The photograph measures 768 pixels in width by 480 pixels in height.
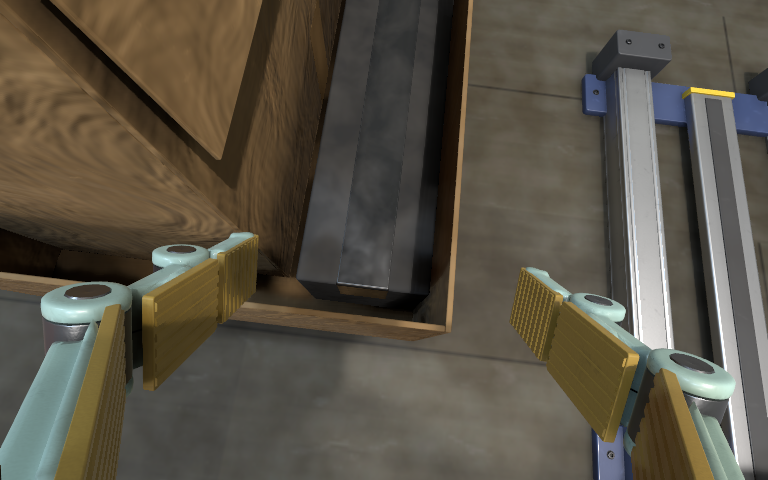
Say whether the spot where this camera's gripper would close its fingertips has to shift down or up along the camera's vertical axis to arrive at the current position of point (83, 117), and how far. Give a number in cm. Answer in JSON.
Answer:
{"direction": "up", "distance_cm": 7.0}

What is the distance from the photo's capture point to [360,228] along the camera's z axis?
0.343 metres

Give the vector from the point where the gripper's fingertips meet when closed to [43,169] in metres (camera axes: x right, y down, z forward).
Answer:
(-0.180, -0.061, 0.007)

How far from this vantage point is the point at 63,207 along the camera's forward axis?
0.898ft

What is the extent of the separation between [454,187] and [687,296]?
389 millimetres

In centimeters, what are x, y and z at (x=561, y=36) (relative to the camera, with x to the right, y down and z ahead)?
(26.0, -29.8, 57.2)

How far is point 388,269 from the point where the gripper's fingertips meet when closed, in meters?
0.136

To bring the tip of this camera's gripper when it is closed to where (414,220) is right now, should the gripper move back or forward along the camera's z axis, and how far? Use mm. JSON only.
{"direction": "forward", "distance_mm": 149}

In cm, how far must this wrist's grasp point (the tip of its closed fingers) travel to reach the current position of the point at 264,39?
20.4

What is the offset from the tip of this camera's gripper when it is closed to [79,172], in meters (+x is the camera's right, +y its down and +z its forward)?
(-0.160, -0.059, 0.005)

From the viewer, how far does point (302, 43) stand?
1.252 feet

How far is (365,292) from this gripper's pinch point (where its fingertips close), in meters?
0.156

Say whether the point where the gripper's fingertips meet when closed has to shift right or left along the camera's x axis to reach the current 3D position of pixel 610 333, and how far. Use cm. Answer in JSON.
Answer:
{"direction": "right", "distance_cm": 7.6}

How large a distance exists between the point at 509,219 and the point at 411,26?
24.9cm

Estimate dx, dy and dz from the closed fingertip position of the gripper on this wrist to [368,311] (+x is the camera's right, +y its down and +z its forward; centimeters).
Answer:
(-1.9, 5.8, 24.9)

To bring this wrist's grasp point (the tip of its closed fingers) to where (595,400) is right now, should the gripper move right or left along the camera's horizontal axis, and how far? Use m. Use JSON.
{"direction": "right", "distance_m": 0.070}

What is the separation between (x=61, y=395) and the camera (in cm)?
8.3

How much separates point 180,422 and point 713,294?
608 mm

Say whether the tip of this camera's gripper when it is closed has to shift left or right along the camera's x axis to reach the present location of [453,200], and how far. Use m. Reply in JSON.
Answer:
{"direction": "right", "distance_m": 0.047}

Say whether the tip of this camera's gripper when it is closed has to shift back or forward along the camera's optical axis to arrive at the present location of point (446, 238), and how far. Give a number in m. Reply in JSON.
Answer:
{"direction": "forward", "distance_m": 0.082}
